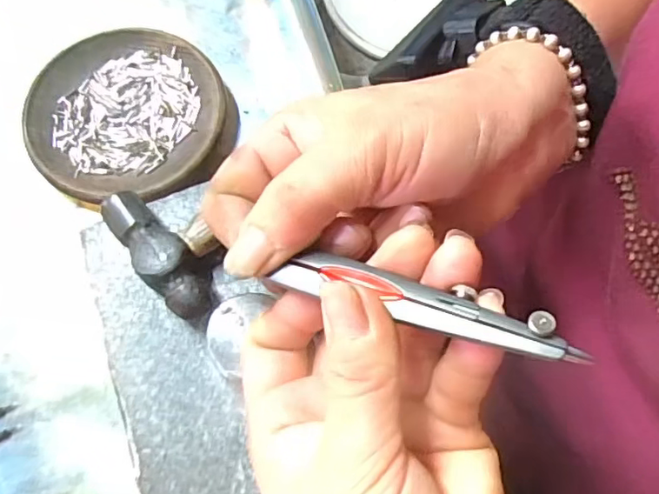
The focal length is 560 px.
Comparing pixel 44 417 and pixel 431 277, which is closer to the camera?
pixel 431 277

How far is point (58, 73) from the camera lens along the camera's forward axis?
33.5 cm

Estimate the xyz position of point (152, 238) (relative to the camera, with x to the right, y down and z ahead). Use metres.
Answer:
(-0.074, -0.003, 0.234)

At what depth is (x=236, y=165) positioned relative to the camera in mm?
197

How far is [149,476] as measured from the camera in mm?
225

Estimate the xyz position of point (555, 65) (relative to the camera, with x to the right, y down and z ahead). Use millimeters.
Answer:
(81, -65, 202)

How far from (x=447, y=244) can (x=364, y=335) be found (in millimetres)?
35

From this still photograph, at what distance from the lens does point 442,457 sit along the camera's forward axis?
17.7cm

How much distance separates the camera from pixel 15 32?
0.395 m

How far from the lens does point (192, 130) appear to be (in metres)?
0.330

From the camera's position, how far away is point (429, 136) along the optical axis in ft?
0.565

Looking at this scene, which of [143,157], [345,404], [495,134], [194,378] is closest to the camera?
[345,404]

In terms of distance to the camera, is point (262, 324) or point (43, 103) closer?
point (262, 324)

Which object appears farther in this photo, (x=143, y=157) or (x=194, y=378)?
(x=143, y=157)

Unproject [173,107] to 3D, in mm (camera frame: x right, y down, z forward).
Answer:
(-93, -83, 334)

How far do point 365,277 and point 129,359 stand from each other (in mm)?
125

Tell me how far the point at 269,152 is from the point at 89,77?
0.205 metres

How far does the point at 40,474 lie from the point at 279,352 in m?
0.176

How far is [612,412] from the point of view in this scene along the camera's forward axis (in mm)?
261

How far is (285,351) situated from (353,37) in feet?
2.925

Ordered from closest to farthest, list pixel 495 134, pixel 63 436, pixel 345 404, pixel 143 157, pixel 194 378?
pixel 345 404 → pixel 495 134 → pixel 194 378 → pixel 63 436 → pixel 143 157

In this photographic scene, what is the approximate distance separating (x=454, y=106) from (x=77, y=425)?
0.803ft

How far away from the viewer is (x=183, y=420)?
0.758ft
